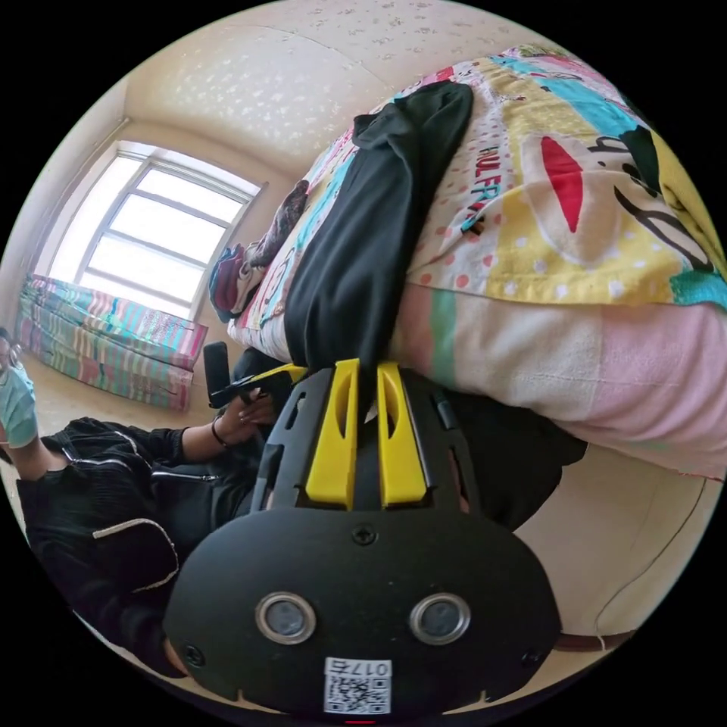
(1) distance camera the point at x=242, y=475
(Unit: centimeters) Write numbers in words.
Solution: Thirty-six centimetres.
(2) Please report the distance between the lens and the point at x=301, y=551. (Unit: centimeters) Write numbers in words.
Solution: Four centimetres.
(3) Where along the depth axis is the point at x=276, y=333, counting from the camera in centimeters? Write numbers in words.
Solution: Thirty-six centimetres.
